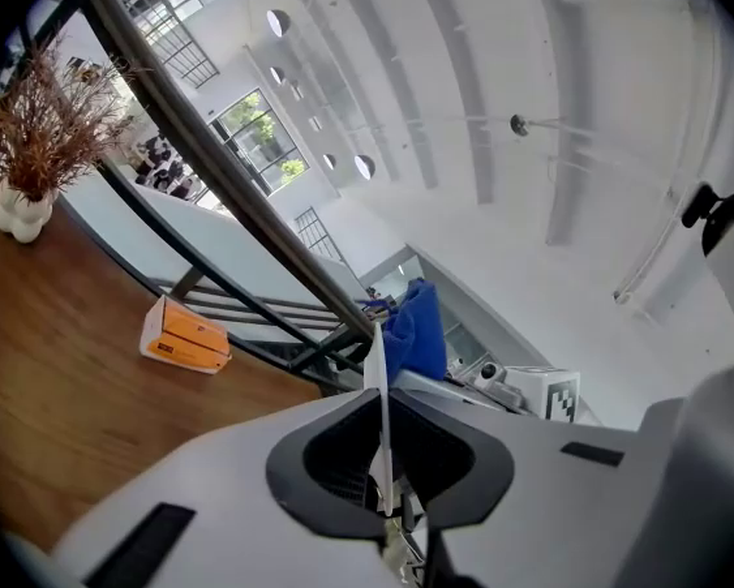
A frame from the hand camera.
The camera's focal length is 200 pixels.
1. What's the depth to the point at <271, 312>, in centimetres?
roughly 62.1 cm
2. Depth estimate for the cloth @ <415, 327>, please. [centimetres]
roughly 14.1 cm
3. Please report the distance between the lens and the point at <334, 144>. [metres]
roughly 5.483 m
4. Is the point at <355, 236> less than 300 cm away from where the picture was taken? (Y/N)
N
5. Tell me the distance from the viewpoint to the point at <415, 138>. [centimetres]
roughly 335.2 cm
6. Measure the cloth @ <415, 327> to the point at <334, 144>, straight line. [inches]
roughly 288.2 in
